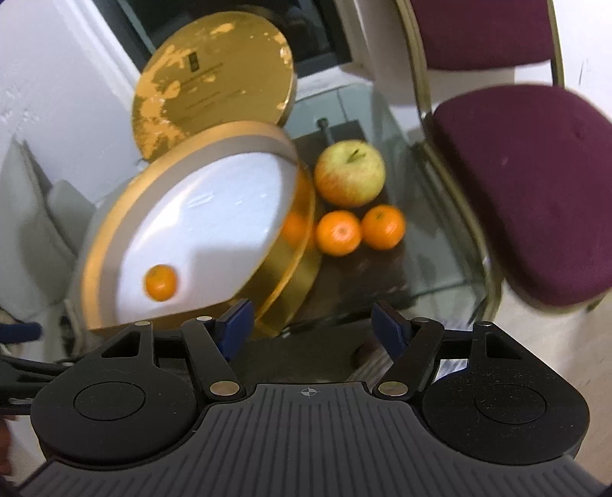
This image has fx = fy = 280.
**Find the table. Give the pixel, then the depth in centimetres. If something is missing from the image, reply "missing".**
(373, 277), 29.5 centimetres

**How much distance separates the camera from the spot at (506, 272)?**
26.7 centimetres

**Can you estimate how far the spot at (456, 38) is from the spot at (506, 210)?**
31.6 centimetres

